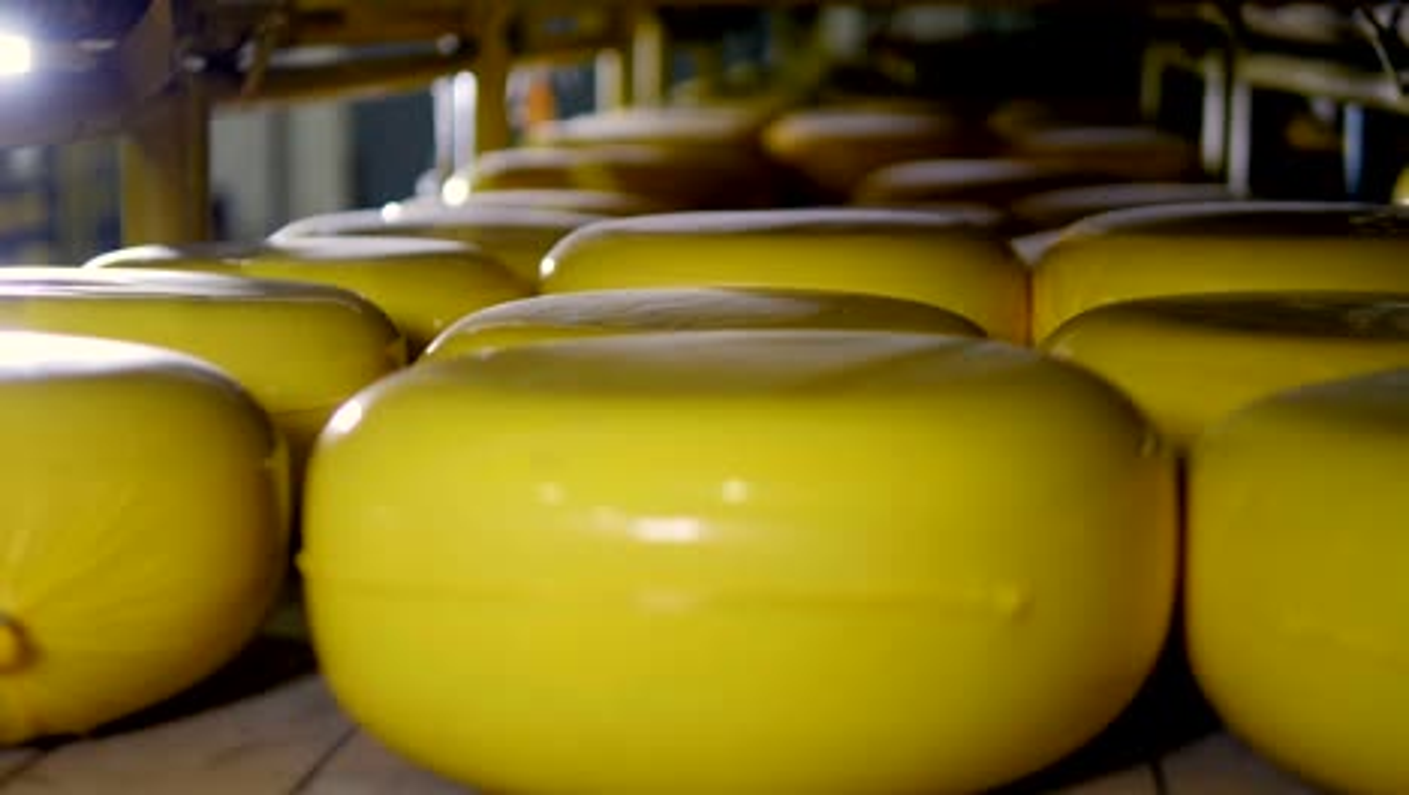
Q1. Quick check: width of the support column at (170,170)? [meters]
A1. 0.07 metres

Q2. What depth does the camera see the blurred background cheese at (684,317) at? [meters]
A2. 1.92 metres

Q3. How far is the support column at (170,170) from where the picture was taken? [meters]
A3. 2.62 metres

